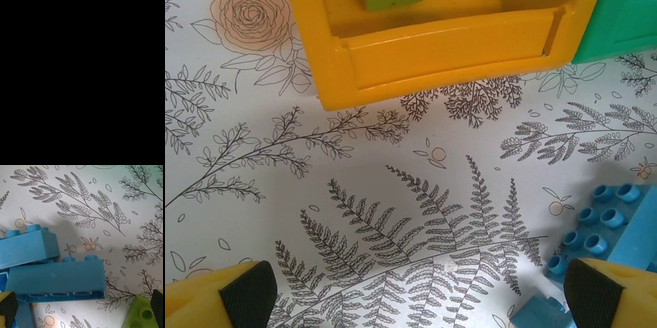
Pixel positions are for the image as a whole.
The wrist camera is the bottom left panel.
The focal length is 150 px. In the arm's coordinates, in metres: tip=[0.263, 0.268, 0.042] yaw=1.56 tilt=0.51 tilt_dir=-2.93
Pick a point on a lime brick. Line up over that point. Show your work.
Lime brick: at (140, 319)
Spot straight below the gripper: (84, 297)
Gap right in the picture ≈ 0.038 m
Gap up in the picture ≈ -0.021 m
Picture right, in the arm's axes = (cos(yaw), sin(yaw)) = (cos(1.56), sin(1.56)) = (0.011, 1.000)
Picture up, in the arm's axes = (-sin(yaw), cos(yaw)) = (-1.000, 0.011)
Move = gap right × picture right + gap up × picture up = 0.038 × (0.011, 1.000) + (-0.021) × (-1.000, 0.011) = (0.021, 0.038) m
Goal = tip + move = (0.263, 0.268) + (0.021, 0.038) = (0.284, 0.306) m
Length of the move = √(0.021² + 0.038²) = 0.043 m
Lined up already (within 0.02 m)? 0.043 ≥ 0.02, so no
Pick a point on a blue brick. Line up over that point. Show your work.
Blue brick: at (56, 277)
Spot straight below the gripper: (84, 297)
Gap right in the picture ≈ -0.016 m
Gap up in the picture ≈ 0.013 m
Picture right, in the arm's axes = (cos(yaw), sin(yaw)) = (cos(1.56), sin(1.56)) = (0.011, 1.000)
Picture up, in the arm's axes = (-sin(yaw), cos(yaw)) = (-1.000, 0.011)
Move = gap right × picture right + gap up × picture up = -0.016 × (0.011, 1.000) + 0.013 × (-1.000, 0.011) = (-0.013, -0.016) m
Goal = tip + move = (0.263, 0.268) + (-0.013, -0.016) = (0.250, 0.252) m
Length of the move = √((-0.013)² + (-0.016)²) = 0.021 m
Lined up already (within 0.02 m)? 0.021 ≥ 0.02, so no
